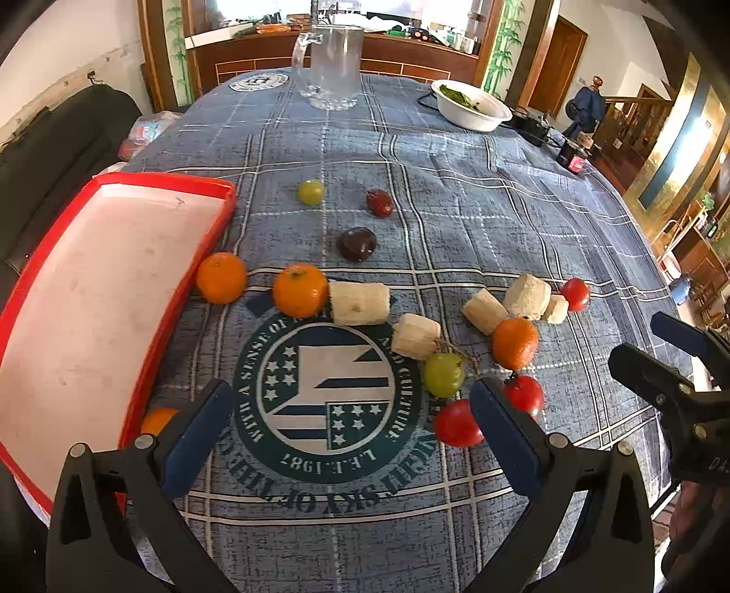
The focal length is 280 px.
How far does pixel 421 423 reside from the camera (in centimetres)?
15.6

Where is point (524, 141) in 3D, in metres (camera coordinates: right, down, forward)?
(0.342, -0.312, 0.413)

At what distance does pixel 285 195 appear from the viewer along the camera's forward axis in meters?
0.248

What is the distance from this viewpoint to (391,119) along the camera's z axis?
371 mm

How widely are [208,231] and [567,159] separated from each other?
0.613 m

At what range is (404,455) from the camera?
0.145 metres

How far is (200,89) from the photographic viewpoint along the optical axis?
0.882 metres

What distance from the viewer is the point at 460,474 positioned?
5.45 inches

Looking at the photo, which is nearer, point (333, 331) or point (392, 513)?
point (392, 513)

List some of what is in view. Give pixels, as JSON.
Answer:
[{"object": "red tray", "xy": [91, 292]}]

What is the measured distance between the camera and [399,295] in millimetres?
203

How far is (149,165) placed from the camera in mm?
257

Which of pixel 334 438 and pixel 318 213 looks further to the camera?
pixel 318 213

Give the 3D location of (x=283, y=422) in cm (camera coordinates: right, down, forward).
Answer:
(-3.9, 7.1, 14.8)

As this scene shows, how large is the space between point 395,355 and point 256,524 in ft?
0.449

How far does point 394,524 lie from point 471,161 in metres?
0.402

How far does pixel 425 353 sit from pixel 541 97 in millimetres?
5062

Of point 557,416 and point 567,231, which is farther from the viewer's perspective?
point 567,231
